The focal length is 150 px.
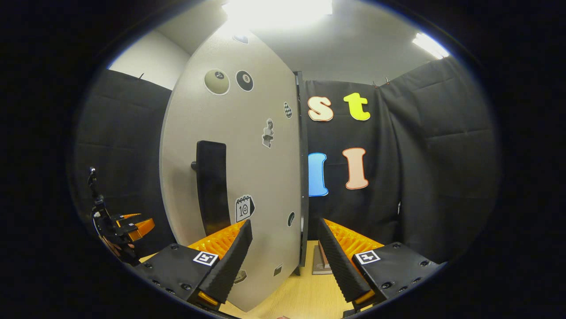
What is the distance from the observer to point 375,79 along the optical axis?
0.904 m

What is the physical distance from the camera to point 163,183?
0.331 feet

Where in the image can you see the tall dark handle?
(212, 186)

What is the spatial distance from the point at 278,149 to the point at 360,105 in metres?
0.980

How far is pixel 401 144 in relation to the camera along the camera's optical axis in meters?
0.708

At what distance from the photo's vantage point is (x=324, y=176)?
869 millimetres

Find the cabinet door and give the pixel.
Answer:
(230, 177)

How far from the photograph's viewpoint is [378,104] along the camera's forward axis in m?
0.873

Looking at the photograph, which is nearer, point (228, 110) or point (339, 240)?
point (339, 240)

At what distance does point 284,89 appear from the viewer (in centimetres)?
34.6

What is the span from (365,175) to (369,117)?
19.72 inches

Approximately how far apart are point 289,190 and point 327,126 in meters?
0.726

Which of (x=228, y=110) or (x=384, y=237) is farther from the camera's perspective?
(x=384, y=237)

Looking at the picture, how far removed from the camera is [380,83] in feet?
2.800

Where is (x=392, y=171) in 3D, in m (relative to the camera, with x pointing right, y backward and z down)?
(0.751, -0.758, 0.064)

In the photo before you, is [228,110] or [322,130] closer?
[228,110]

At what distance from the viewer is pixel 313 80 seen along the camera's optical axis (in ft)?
3.312

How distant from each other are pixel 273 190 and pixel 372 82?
1421mm

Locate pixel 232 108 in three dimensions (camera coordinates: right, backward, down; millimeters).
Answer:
(-78, -193, -96)
